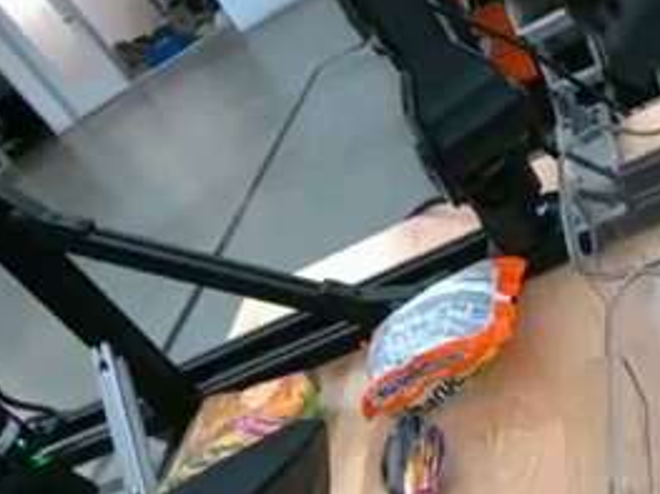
Work out how far pixel (16, 492) is from the camera's viewpoint.
Close to 903 millimetres.
How far is pixel (48, 1) from where the picture was taken?
Somewhere near 5699 millimetres.
What depth does the camera see pixel (606, 131) at?
Pixel (606, 131) sits about 685 millimetres away.
How far is pixel (244, 247) from where the picture was taken?
3516 millimetres.
What depth would a depth sensor at the camera report for pixel (455, 349)?
I'd say 542 millimetres.
